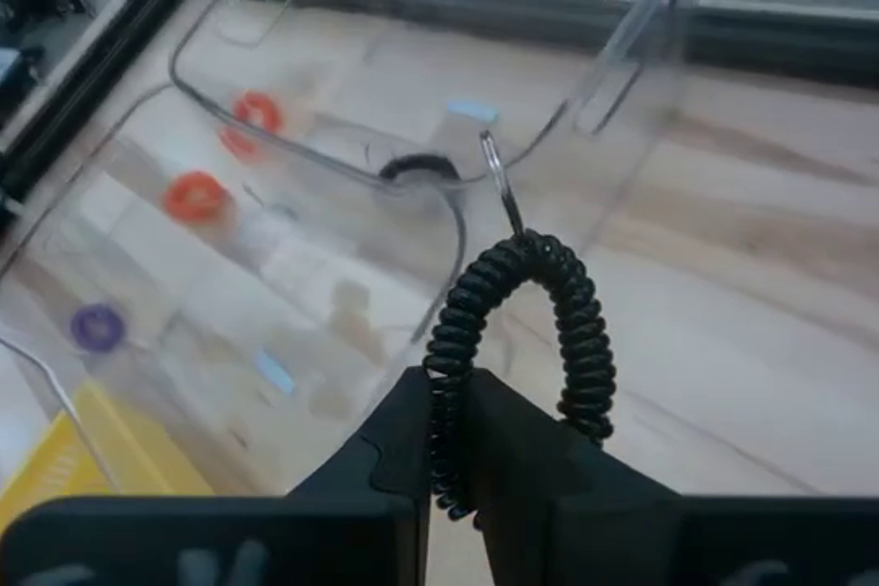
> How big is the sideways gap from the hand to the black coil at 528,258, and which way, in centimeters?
1.4 right
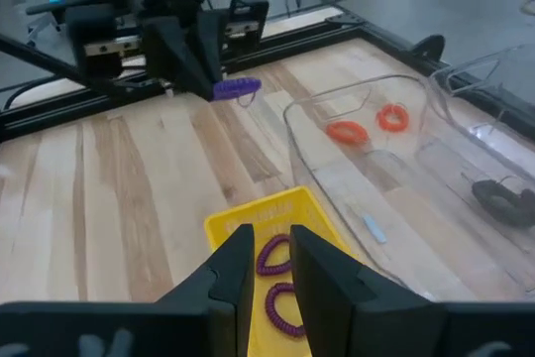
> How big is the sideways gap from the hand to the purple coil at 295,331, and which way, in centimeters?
3.7 right
